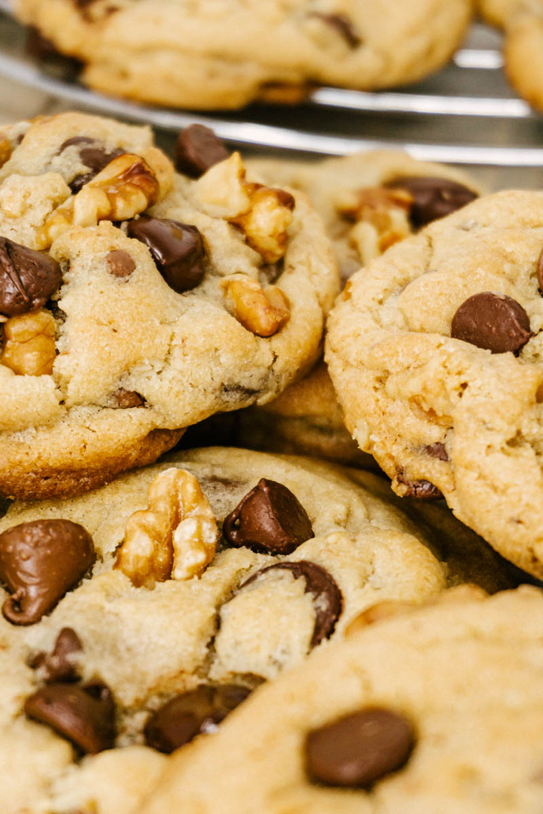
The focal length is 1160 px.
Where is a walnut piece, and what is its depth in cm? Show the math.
Location: (110, 195)
Edge pixels: (36, 237), (166, 161)
Span in pixels = sqrt((166 - 36)^2 + (237 - 161)^2) = 151 px
Real span: about 1.9 cm
Depth = focal length * real span / span in pixels = 1160 * 1.9 / 151 = 14.6 cm
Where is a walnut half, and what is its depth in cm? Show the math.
Location: (170, 532)
Edge pixels: (144, 585), (195, 477)
Span in pixels = sqrt((195 - 144)^2 + (585 - 477)^2) = 119 px
Real span: about 1.4 cm
Depth = focal length * real span / span in pixels = 1160 * 1.4 / 119 = 13.6 cm
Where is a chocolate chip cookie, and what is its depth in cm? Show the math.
Location: (356, 239)
Edge pixels: (288, 451), (391, 150)
Span in pixels = sqrt((391 - 288)^2 + (451 - 150)^2) = 318 px
Real span: about 5.0 cm
Depth = focal length * real span / span in pixels = 1160 * 5.0 / 318 = 18.2 cm
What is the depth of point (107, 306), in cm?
13.8
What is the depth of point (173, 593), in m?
0.127
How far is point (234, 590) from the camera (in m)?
0.130
